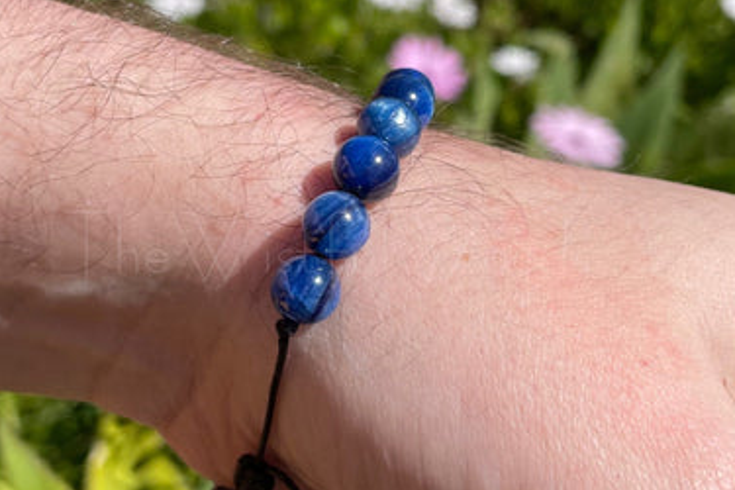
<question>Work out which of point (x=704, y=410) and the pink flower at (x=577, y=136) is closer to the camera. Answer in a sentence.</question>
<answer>It looks like point (x=704, y=410) is nearer.</answer>
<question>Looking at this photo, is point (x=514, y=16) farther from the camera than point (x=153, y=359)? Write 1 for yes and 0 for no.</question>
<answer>1</answer>
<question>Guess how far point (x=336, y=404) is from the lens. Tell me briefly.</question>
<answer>Approximately 628 millimetres.</answer>
